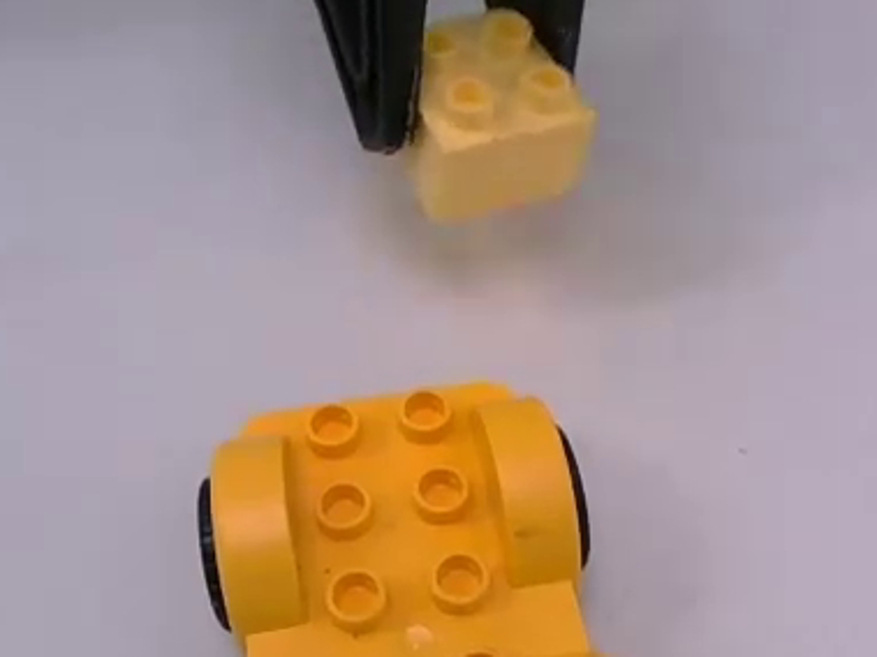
Question: Any idea how wide the square yellow plastic block at (505, 128) is (inches)?
Answer: around 1.2 inches

Question: i need the depth for the square yellow plastic block at (505, 128)
Report lengths in inches.
Answer: around 6.6 inches

